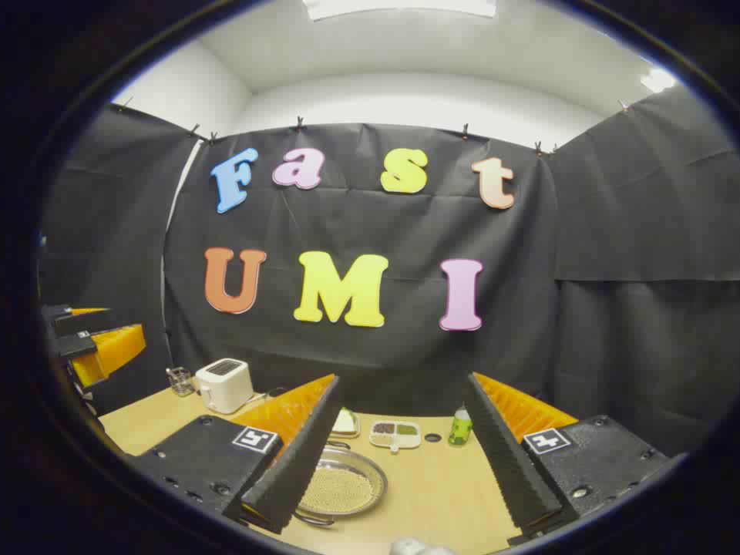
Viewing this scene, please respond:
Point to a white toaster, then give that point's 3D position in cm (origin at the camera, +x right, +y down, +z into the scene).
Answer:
(222,385), at (-48.7, 37.8, 62.2)

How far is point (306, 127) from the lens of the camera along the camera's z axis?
1073 millimetres

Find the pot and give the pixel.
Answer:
[347, 486]

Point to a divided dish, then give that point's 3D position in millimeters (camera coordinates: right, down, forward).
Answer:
[395, 433], at (64, 562, 642)

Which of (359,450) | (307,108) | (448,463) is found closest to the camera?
(448,463)

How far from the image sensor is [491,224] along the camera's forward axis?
91.1cm

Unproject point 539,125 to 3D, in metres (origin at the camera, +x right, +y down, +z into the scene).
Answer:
(0.953, -1.050, 0.936)

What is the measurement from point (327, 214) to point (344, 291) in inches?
14.71

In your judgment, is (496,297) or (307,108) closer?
(496,297)

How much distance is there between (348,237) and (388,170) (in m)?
0.381

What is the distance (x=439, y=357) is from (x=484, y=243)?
0.544 metres

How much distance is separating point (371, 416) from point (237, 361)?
1.801ft

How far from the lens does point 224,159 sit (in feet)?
3.114

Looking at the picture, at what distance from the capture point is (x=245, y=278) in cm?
95.1

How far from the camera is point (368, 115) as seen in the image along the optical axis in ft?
3.639

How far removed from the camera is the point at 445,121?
102.5cm

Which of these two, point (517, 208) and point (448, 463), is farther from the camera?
point (517, 208)

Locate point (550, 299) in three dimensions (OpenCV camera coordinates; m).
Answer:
(0.757, 0.103, 0.843)

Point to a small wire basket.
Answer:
(178, 380)

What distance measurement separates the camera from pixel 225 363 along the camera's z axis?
2.480ft

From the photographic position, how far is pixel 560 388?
27.12 inches
